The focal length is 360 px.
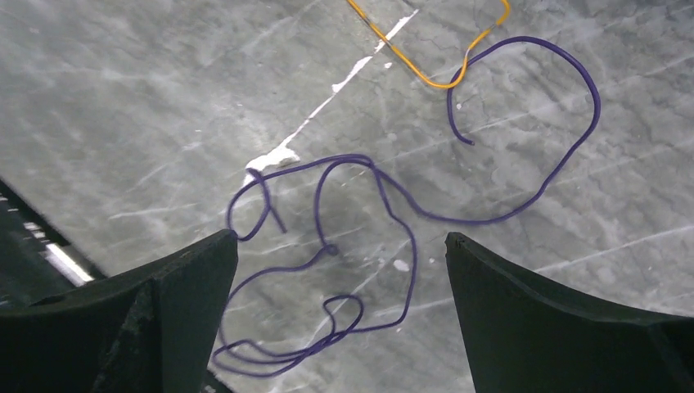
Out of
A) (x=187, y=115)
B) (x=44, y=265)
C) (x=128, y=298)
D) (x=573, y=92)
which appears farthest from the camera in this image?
(x=44, y=265)

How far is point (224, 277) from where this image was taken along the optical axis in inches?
5.32

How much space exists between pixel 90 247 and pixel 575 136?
0.851ft

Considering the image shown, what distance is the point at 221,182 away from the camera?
18.1cm

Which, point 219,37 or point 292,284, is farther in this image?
point 292,284

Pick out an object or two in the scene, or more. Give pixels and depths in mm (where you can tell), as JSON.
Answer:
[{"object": "orange wire", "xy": [426, 80]}, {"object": "grey marbled table", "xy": [164, 98], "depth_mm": 173}, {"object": "purple wire", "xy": [415, 248]}]

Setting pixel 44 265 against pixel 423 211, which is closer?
pixel 423 211

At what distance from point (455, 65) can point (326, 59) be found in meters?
0.057

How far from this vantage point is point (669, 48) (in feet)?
0.470

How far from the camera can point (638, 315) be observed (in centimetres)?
6.5

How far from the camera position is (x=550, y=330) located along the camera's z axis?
70 mm

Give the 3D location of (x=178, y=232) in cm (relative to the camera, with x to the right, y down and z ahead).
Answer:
(-9.5, 2.0, 19.2)

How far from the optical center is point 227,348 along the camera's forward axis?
0.684 ft

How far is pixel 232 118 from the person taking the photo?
17.2 centimetres

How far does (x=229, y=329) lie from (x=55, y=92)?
0.155 m

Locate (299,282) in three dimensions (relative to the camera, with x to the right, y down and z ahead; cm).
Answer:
(-2.9, 4.7, 19.1)

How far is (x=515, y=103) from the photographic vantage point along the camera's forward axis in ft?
0.510

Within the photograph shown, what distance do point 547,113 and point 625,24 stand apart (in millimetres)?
44
